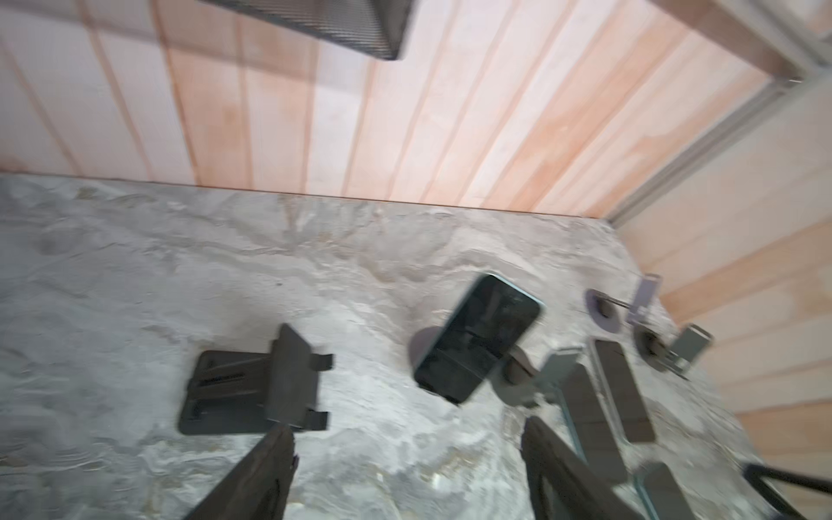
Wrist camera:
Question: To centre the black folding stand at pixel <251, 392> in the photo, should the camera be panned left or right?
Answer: left

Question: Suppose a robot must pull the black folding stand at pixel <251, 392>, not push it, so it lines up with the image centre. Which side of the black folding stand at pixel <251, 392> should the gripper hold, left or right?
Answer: right

